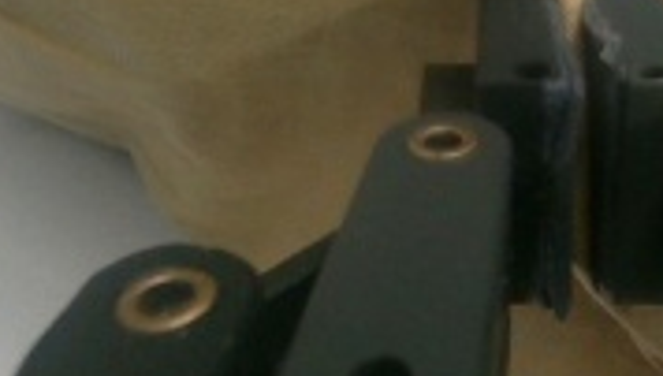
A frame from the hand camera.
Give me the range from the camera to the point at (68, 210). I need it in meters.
0.195 meters
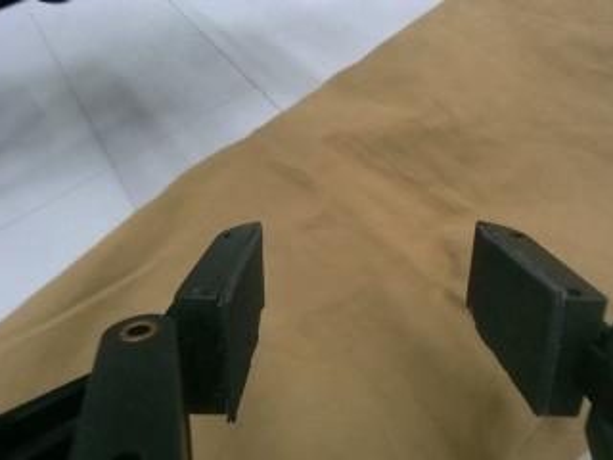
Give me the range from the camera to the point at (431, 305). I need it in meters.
0.150 meters
